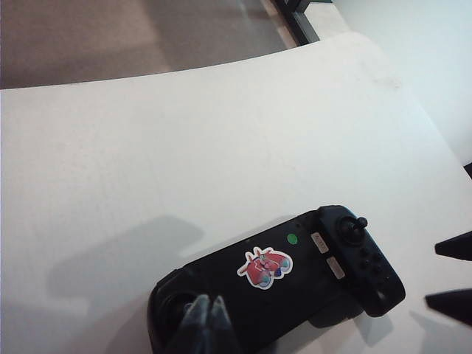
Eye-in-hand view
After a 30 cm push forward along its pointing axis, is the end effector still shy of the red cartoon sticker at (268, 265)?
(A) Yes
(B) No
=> B
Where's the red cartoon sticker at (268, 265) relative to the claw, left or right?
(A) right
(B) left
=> A
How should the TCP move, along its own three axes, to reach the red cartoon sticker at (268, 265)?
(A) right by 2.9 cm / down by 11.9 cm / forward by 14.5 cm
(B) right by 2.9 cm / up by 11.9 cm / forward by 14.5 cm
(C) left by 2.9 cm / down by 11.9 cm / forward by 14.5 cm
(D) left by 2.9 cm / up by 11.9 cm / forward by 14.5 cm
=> A
